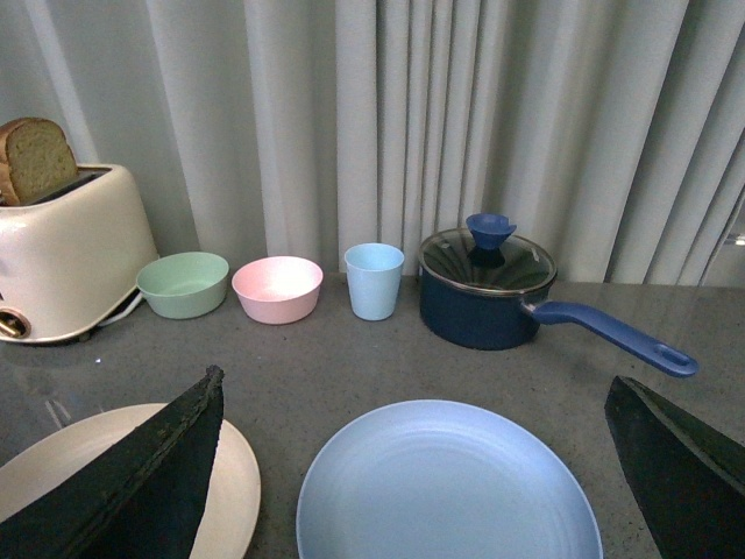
Tell me the end-effector-frame translation to the light blue plate at pixel (448,490).
[A] right 0.055m, up 0.271m and forward 0.171m [B] left 0.055m, down 0.271m and forward 0.171m [C] left 0.055m, up 0.271m and forward 0.171m [D] right 0.055m, down 0.271m and forward 0.171m
-> [D] right 0.055m, down 0.271m and forward 0.171m
Straight-line distance, gripper fingertips to the cream plate at pixel (233,494)?
[A] 0.316m [B] 0.776m [C] 0.495m [D] 1.215m
-> [A] 0.316m
Tell me if the long handle is further right than the fingers.
[A] Yes [B] No
-> [A] Yes
How much does the wrist need to advance for the fingertips to be even with the long handle?
[A] 0.283m [B] 0.560m [C] 0.143m
-> [A] 0.283m
